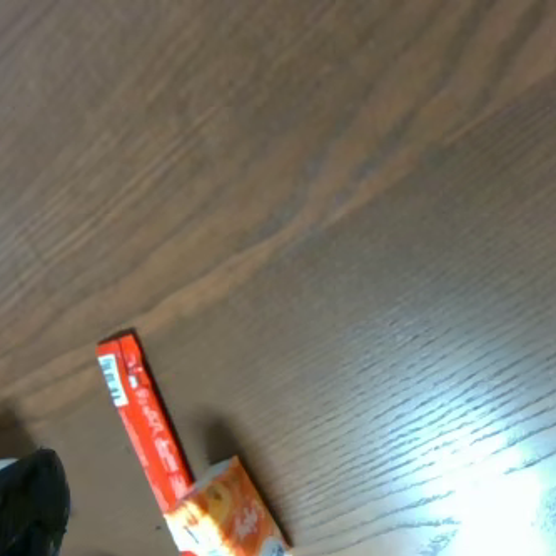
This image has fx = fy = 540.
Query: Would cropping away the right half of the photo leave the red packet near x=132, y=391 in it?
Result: yes
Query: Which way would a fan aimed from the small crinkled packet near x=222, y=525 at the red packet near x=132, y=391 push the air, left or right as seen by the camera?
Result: left
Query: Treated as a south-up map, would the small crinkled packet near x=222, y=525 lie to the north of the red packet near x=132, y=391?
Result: yes
